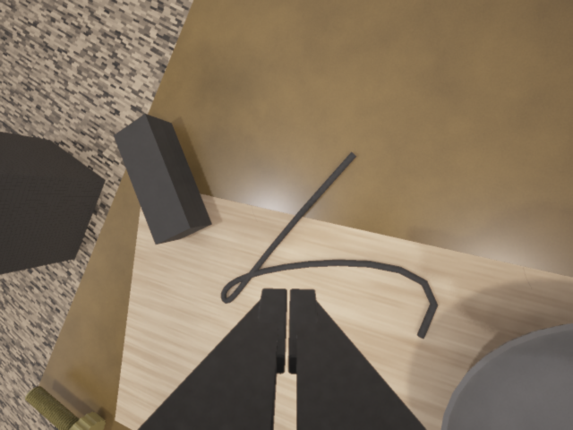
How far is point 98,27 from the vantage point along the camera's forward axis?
4.626 feet

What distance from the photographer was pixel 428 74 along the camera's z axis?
189mm

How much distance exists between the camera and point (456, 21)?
0.597ft

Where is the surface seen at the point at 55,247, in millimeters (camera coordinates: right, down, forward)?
(-1164, 165, 1416)

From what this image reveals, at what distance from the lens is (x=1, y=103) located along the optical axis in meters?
1.668

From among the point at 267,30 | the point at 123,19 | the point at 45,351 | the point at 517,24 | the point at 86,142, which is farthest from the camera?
the point at 45,351

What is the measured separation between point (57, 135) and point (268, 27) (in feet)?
6.035

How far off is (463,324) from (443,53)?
0.599ft

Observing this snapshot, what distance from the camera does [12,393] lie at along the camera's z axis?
1.818 meters

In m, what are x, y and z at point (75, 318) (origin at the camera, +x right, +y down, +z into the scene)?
(-0.231, 0.113, 0.307)

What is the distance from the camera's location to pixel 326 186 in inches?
8.22

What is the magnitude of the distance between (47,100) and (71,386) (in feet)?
6.009

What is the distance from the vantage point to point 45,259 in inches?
55.10

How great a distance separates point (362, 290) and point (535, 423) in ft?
0.431

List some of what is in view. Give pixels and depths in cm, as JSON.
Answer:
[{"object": "bolt", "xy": [61, 412], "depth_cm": 29.5}, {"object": "block", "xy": [161, 179], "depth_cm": 22.2}]

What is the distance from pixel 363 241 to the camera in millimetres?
208

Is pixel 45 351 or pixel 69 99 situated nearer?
pixel 69 99

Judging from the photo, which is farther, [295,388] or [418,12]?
[295,388]
